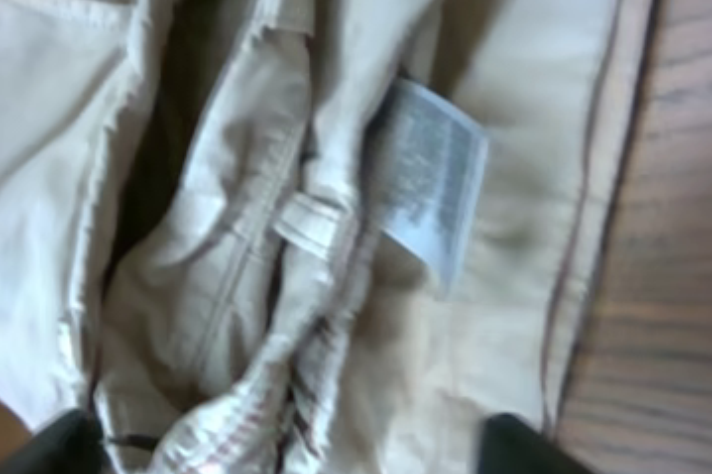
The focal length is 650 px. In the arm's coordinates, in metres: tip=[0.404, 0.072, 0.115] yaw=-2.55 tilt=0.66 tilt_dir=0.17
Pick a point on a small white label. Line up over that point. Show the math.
Small white label: pixel (419, 125)
Going straight down, the gripper lands at: (521, 273)
Offset right in the picture ≈ -0.019 m
Offset up in the picture ≈ 0.044 m
Picture right, in the arm's axes = (cos(yaw), sin(yaw)) = (cos(-2.55), sin(-2.55)) = (-0.830, -0.558)
Picture up, in the arm's axes = (-sin(yaw), cos(yaw)) = (0.558, -0.830)
Move = offset right · picture right + offset up · picture up = -0.019 · (-0.830, -0.558) + 0.044 · (0.558, -0.830) = (0.040, -0.026) m
Target = tip + move = (0.404, 0.072) + (0.040, -0.026) = (0.444, 0.046) m
Distance to move = √(0.040² + (-0.026)²) = 0.048 m
Lined up to begin with (within 0.02 m)? 0.048 ≥ 0.02, so no
